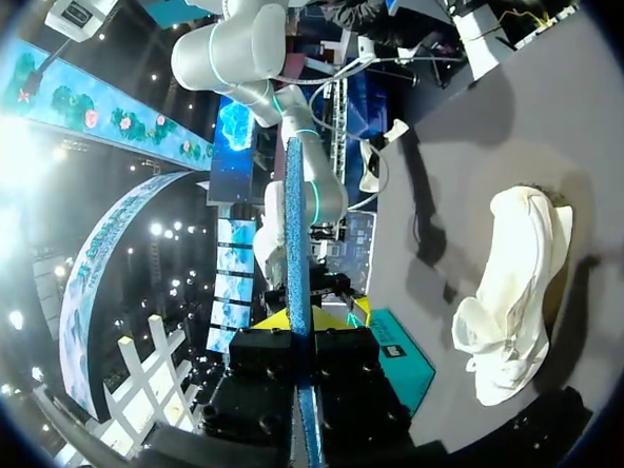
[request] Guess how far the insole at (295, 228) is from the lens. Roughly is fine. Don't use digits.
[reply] Nine centimetres.
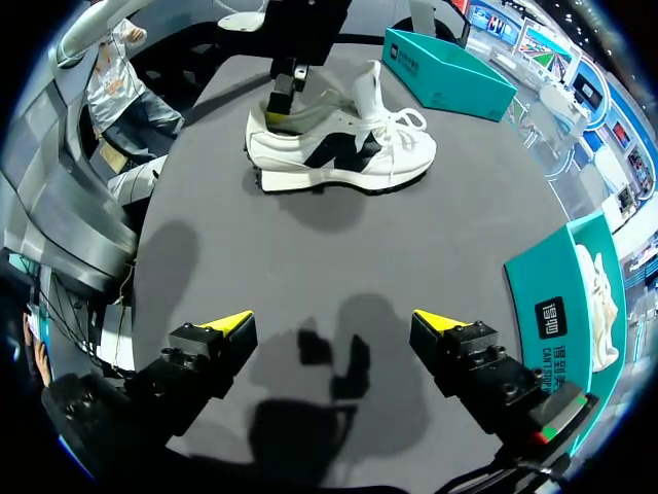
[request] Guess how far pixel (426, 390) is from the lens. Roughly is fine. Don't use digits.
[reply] Twenty centimetres.
